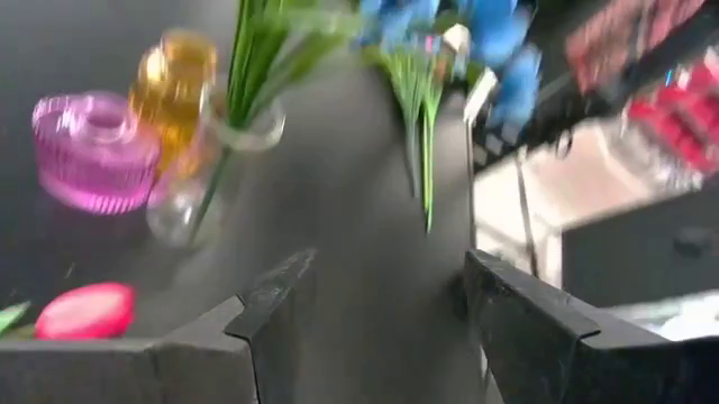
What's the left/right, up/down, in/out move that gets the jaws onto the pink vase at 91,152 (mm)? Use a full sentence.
The end effector reaches the pink vase at 91,152 with its fingertips after moving 176 mm to the left, 11 mm up and 121 mm forward.
